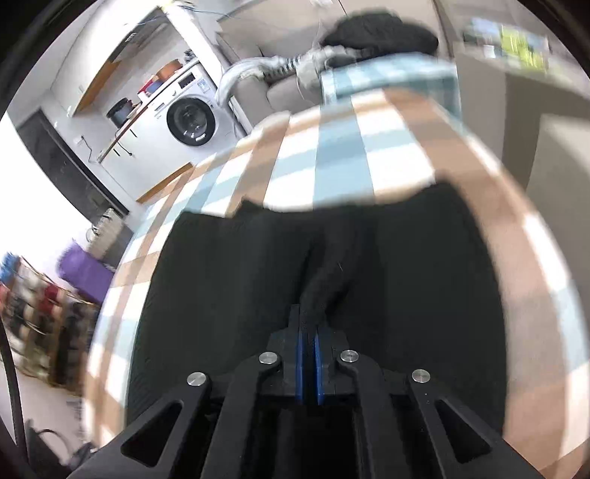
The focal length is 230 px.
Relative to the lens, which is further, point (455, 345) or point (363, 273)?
point (363, 273)

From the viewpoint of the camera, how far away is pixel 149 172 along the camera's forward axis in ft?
7.531

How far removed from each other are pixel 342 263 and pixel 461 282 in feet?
0.292

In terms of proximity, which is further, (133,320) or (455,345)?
(133,320)

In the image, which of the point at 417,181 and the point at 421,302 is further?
the point at 417,181

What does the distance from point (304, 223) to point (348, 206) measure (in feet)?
0.146

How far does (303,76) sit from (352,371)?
1725 millimetres

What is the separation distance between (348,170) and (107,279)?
1853 millimetres

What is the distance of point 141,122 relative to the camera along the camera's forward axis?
5.850ft

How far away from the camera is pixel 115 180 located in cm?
232.7

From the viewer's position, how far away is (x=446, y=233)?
0.147 m

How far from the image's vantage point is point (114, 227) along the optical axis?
1.270 meters

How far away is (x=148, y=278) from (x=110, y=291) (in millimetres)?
205

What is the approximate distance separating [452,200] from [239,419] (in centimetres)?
20.8

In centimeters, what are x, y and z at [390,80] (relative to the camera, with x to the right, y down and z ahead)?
(39.0, -68.5, 73.8)

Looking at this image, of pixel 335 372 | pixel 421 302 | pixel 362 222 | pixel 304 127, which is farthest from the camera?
pixel 304 127

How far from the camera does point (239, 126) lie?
1.910m

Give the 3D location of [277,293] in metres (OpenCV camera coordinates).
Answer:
(-0.013, 0.041, 0.168)

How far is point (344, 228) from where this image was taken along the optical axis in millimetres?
187

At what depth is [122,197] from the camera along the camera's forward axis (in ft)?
8.113

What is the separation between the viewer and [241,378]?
0.062 m

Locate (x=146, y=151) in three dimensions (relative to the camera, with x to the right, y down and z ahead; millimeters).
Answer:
(-1680, -1032, 2067)

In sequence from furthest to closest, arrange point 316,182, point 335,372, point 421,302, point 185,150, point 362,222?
1. point 185,150
2. point 316,182
3. point 362,222
4. point 421,302
5. point 335,372
